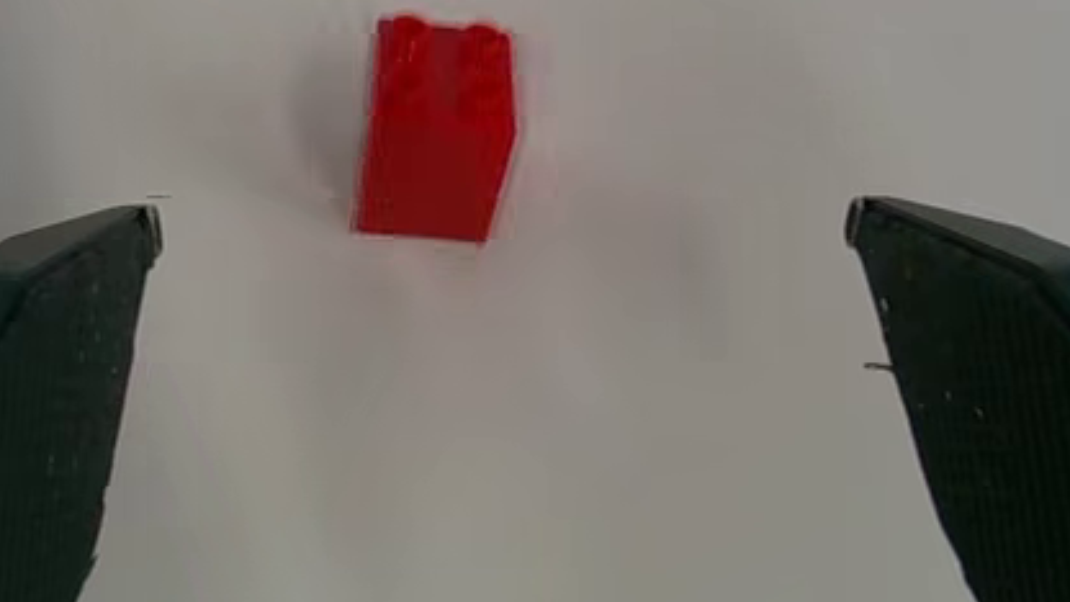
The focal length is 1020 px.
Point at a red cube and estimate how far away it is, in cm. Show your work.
Location: (441, 129)
Opposite edges: (428, 238), (452, 23)
Span in pixels = √((452 − 428)² + (238 − 23)²) = 216 px
Physical span ≈ 4.6 cm
Distance = focal length × physical span / span in pixels = 1020 × 4.6 / 216 = 21.7 cm
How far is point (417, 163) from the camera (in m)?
0.205
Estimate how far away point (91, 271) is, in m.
0.086
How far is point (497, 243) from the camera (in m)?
0.222
